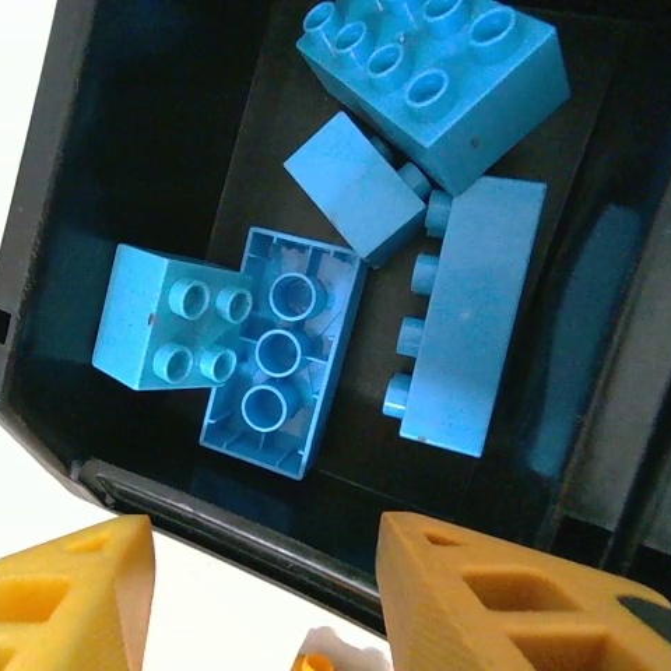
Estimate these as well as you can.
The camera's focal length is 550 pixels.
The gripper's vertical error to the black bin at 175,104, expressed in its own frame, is 6.4 centimetres up.
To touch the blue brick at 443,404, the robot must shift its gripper 4.3 centimetres right, 0.1 centimetres up and 4.2 centimetres forward.
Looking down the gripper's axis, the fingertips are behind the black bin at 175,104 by 8.4 centimetres.
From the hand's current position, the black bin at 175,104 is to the left.
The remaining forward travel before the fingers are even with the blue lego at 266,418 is 6.1 centimetres.
